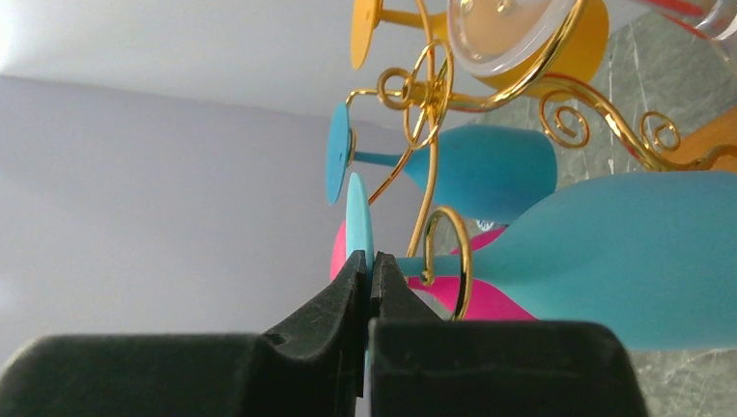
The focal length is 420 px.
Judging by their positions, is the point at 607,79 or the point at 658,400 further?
the point at 607,79

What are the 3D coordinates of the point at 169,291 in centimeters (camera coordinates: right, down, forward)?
(-38.2, 15.9, 82.6)

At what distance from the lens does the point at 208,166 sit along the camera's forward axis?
869mm

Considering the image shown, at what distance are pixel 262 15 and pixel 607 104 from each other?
47.7 centimetres

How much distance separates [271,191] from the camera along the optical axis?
896 mm

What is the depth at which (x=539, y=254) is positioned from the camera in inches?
6.16

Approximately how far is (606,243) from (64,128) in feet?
3.10

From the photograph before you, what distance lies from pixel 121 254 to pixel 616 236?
34.26 inches

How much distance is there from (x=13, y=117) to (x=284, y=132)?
1.577 feet

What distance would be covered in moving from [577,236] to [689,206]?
0.04m

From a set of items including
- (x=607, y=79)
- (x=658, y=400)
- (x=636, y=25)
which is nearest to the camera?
(x=658, y=400)

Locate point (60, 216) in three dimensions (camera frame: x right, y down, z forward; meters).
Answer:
(-0.563, 0.015, 0.793)

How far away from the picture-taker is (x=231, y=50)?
67.3 cm

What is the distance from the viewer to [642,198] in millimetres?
151

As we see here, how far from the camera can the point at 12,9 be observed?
0.59m

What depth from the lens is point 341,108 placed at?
0.992ft

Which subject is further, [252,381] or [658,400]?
[658,400]

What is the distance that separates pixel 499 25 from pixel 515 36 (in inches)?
0.40

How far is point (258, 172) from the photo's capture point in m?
0.89

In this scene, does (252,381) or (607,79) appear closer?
(252,381)

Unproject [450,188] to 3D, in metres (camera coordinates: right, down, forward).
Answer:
(0.063, -0.015, 0.317)

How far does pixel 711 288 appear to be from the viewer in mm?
142

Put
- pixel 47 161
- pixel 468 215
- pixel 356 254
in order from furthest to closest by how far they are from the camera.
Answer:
pixel 47 161, pixel 468 215, pixel 356 254
